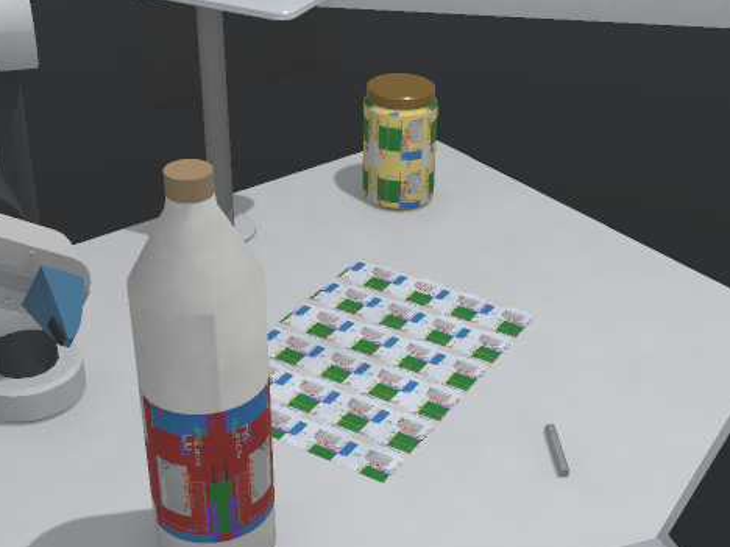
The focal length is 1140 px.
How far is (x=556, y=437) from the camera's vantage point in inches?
37.88

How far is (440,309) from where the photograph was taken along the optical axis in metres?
1.148

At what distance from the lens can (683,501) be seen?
83.7cm

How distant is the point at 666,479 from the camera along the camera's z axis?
0.929 meters

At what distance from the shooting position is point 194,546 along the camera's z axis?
81.5 centimetres

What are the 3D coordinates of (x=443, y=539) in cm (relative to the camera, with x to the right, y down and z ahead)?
(6.1, 20.5, 87.0)

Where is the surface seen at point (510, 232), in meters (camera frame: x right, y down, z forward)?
(0.166, -0.046, 1.287)

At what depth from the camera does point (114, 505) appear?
0.904 m

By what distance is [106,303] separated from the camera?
1.153m

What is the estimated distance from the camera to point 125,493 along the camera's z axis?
0.916 metres

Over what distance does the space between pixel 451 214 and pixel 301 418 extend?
41.1 centimetres

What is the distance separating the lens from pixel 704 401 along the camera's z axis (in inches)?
40.15

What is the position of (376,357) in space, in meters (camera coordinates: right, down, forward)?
(0.011, 0.080, 1.076)
